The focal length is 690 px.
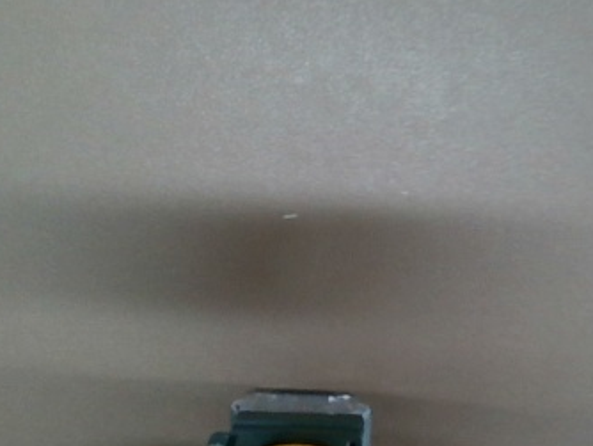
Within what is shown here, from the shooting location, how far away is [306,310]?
20.1cm

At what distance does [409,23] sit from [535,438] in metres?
0.13

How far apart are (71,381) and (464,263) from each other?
0.398 ft

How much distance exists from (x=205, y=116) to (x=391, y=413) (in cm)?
10.2

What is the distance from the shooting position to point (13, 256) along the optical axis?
205 millimetres

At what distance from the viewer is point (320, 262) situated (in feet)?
0.65

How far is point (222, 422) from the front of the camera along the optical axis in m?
0.20

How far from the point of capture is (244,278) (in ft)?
0.66

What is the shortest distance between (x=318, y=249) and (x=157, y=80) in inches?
2.57

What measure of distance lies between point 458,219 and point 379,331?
0.04 meters

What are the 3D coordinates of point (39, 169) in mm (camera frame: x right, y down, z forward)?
(-72, -15, 203)

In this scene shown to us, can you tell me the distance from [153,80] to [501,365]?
0.13 meters

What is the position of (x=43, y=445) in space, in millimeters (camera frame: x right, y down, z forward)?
(-77, 67, 209)

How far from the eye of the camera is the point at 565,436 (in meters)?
0.20

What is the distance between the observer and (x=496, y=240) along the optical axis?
0.20 m

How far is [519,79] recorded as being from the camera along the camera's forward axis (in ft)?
0.63

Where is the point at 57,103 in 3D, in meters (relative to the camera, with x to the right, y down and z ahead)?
(-0.067, -0.033, 0.201)

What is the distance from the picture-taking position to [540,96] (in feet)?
0.63
